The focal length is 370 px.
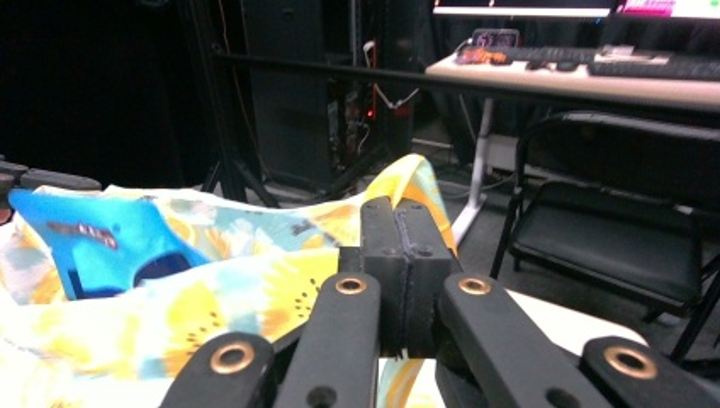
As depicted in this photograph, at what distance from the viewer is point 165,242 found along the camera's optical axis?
0.574ft

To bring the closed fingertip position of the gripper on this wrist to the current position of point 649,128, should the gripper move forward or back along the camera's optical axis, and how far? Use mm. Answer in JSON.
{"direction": "forward", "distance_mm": 504}

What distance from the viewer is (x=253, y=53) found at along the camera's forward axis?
1461 millimetres

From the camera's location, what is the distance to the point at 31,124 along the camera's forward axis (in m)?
1.11

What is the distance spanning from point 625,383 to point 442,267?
3.6 centimetres

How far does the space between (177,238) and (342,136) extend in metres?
1.82

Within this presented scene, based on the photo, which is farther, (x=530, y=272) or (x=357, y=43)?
(x=357, y=43)

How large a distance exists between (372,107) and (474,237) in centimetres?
94.2

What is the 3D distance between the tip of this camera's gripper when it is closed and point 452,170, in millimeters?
2068

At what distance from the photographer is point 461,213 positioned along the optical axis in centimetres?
170.5

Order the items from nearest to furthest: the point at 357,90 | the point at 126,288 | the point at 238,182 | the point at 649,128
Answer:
the point at 126,288 < the point at 649,128 < the point at 238,182 < the point at 357,90

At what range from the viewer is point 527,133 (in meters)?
0.79

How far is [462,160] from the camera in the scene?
6.799ft

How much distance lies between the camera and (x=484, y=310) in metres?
0.06

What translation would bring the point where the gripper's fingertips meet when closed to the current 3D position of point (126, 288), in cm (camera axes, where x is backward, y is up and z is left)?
(-7.4, -3.4, 12.7)

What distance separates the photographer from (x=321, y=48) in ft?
4.90

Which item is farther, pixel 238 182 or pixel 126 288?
pixel 238 182

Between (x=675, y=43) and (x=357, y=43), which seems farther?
(x=357, y=43)

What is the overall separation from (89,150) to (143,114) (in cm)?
24.0

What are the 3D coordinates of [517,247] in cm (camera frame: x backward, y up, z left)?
(-92.2, -10.6, -39.8)

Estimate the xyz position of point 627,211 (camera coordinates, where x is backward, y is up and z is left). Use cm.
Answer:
(-97.9, -1.8, -72.0)

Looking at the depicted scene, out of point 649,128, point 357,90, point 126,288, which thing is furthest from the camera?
point 357,90

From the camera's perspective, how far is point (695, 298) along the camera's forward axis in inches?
29.40

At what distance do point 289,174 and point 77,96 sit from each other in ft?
2.87

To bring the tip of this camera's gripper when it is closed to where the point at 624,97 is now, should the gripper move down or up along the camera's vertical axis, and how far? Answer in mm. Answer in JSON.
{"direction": "up", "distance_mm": 258}

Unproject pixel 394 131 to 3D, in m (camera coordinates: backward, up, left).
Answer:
(-1.985, 0.393, -0.196)

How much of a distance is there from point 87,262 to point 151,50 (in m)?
1.49
